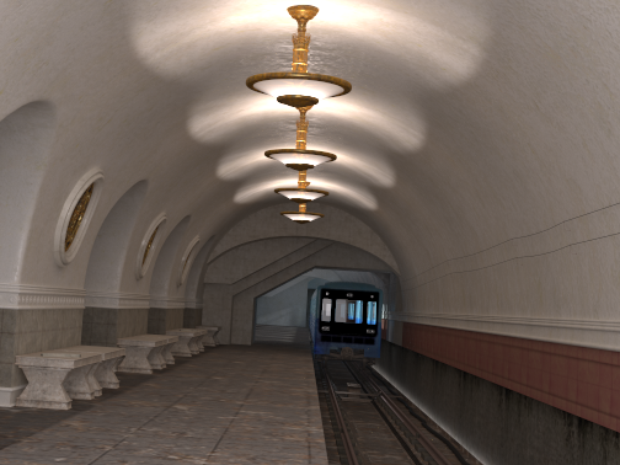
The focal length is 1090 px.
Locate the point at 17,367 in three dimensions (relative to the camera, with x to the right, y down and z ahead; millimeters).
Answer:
(-2983, 1378, 11004)

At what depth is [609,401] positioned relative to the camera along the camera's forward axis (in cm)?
984

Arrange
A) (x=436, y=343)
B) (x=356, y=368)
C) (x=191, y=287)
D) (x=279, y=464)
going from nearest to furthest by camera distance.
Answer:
1. (x=279, y=464)
2. (x=436, y=343)
3. (x=191, y=287)
4. (x=356, y=368)

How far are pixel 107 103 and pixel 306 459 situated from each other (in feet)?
14.6

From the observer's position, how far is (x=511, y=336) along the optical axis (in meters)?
14.4

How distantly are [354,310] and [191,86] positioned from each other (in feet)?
78.1

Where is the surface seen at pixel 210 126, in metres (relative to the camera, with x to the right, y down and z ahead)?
(-1.41, -1.51, 15.39)

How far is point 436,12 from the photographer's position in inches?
375

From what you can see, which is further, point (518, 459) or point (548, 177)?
point (518, 459)

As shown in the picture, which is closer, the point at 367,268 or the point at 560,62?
the point at 560,62

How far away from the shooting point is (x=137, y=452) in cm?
829

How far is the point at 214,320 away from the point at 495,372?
16284 mm

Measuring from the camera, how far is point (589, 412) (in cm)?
1047

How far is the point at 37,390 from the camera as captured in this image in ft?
35.8

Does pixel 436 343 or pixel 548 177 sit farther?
pixel 436 343

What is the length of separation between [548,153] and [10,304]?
5.48 m

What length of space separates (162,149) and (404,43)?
4.96 meters

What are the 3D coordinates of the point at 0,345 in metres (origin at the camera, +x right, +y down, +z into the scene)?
(-3.11, 1.13, 10.81)

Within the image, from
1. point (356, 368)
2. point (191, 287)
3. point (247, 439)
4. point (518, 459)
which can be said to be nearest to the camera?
point (247, 439)

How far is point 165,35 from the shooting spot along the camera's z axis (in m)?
10.2

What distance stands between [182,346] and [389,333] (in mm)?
12998

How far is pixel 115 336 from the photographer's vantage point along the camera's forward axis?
16.8 metres

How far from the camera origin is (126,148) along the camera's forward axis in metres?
13.1
